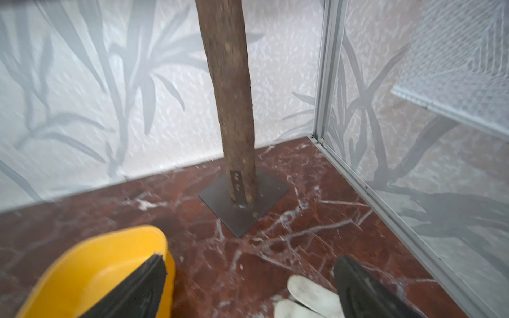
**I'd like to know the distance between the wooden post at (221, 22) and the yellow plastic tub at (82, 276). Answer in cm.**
39.0 cm

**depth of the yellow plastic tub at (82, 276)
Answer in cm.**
27.2 cm

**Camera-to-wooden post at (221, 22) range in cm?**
20.1 cm

